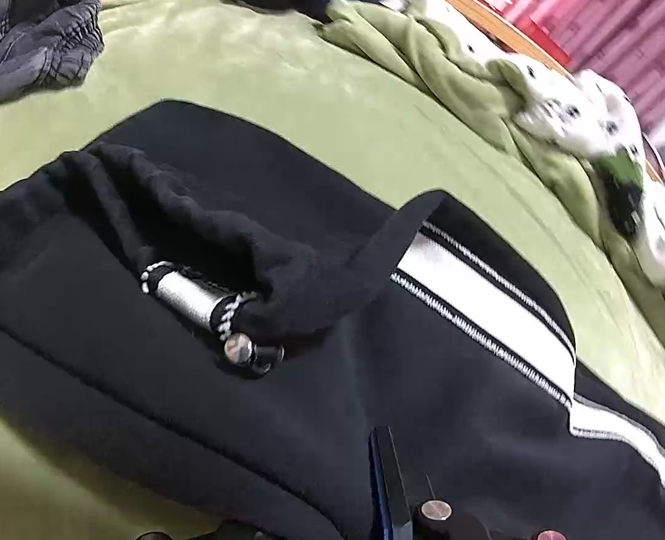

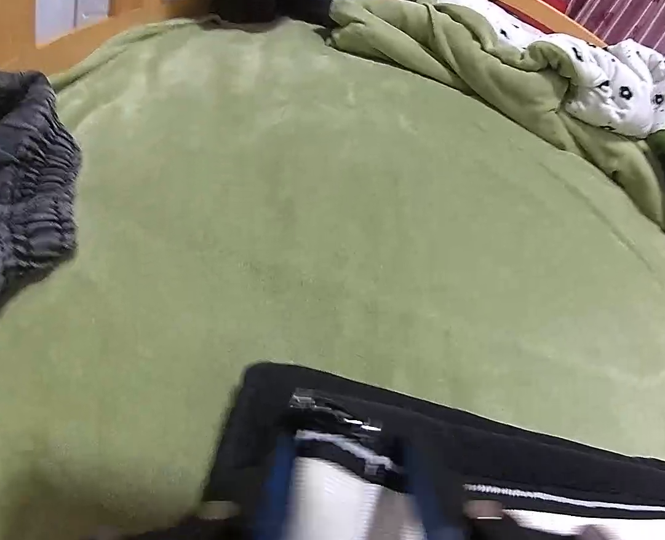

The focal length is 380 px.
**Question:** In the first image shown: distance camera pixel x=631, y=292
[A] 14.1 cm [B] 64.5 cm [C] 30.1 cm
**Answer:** B

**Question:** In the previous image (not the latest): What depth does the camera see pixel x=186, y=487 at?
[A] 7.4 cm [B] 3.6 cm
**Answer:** A

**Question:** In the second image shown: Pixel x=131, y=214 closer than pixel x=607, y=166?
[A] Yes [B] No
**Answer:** A

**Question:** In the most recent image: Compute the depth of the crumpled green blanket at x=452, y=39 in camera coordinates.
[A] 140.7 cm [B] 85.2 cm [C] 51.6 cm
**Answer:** C

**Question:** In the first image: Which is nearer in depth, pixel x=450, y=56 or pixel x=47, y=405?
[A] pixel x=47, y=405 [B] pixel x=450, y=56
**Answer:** A

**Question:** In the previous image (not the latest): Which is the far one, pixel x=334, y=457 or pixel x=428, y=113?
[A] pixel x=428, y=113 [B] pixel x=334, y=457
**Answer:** A

